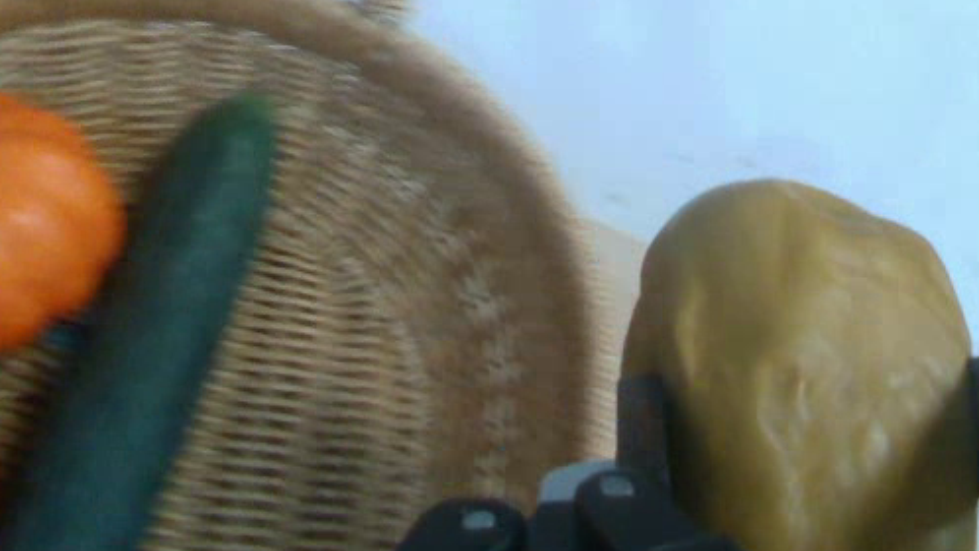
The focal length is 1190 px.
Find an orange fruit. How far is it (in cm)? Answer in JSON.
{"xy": [32, 231], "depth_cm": 32.1}
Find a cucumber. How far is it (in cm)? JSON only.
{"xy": [118, 408], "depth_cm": 32.2}
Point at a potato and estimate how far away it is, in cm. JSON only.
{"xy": [810, 392], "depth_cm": 16.6}
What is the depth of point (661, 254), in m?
0.192
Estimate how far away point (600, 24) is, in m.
0.504
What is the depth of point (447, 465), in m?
0.375
